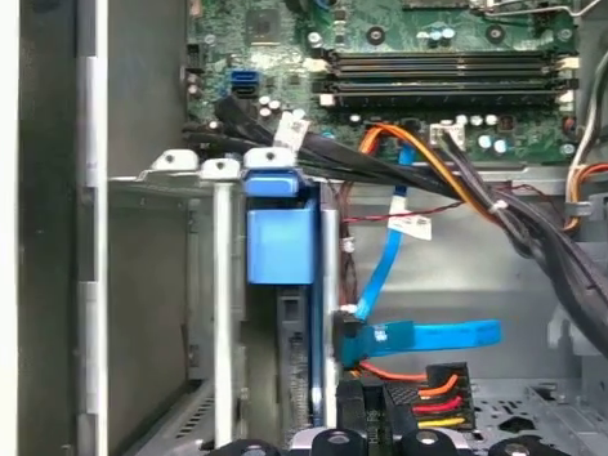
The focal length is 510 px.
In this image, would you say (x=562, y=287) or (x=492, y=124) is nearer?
(x=562, y=287)

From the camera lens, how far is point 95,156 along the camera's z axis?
180mm

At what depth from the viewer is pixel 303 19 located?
324 mm

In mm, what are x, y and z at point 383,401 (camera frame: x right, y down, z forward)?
(24, 51, 152)

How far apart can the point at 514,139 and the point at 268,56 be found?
0.165 meters

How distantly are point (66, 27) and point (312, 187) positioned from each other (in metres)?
0.099

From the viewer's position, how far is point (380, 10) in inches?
12.56

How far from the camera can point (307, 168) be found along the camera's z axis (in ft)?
0.869

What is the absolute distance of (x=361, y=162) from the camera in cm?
25.9

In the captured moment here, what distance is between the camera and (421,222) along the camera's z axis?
280mm

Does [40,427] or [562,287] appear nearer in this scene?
[40,427]

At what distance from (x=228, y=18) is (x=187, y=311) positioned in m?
0.193

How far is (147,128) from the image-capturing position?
25.3 centimetres

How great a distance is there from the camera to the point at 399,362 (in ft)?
1.106

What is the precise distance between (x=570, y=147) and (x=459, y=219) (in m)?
0.082

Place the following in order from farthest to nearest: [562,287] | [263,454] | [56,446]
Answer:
1. [562,287]
2. [56,446]
3. [263,454]

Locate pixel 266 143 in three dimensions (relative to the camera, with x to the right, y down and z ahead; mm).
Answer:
(-19, -44, 266)
